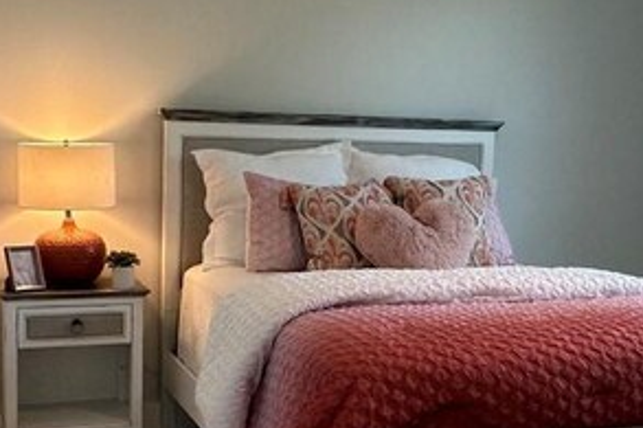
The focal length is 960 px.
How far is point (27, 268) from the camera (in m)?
3.771
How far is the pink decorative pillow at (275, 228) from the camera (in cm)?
367.2
